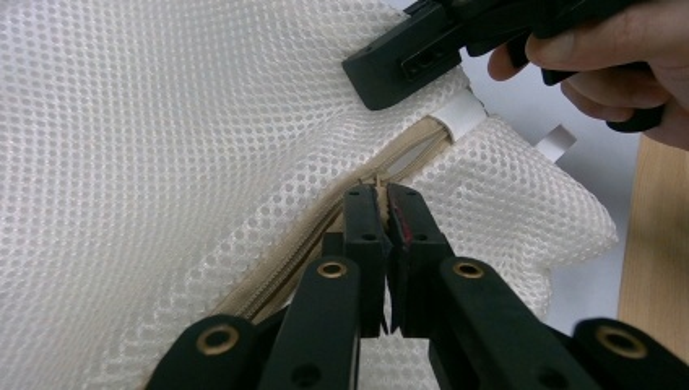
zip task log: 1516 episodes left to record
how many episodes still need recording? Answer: There are 1516 episodes left to record.
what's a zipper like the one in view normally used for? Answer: It opens and closes an opening in fabric, such as on a bag.
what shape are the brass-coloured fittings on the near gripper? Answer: round rings
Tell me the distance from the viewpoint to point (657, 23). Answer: Measured from the camera, point (657, 23) is 10.1 centimeters away.
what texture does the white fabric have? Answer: mesh with small holes
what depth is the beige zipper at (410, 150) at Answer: Along the camera's viewing axis, the beige zipper at (410, 150) is 14.8 centimeters out.
